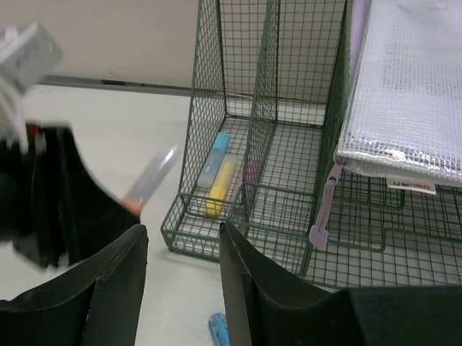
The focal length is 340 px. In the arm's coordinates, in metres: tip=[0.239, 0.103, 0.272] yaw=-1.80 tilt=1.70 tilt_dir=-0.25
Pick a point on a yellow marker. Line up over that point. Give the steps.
Yellow marker: at (221, 186)
Where the gripper would land: below the picture
Gap right in the picture ≈ 0.014 m
Gap up in the picture ≈ 0.259 m
Picture right, in the arm's axes = (cos(yaw), sin(yaw)) = (cos(-1.80), sin(-1.80)) = (-0.227, -0.974)
Picture up, in the arm's axes = (-sin(yaw), cos(yaw)) = (0.974, -0.227)
Move = gap right × picture right + gap up × picture up = 0.014 × (-0.227, -0.974) + 0.259 × (0.974, -0.227) = (0.249, -0.072) m
New position = tip + move = (0.239, 0.103) + (0.249, -0.072) = (0.488, 0.031) m
Distance to move = √(0.249² + (-0.072)²) = 0.259 m
Lined up to begin with (within 0.02 m)? 0.259 ≥ 0.02, so no
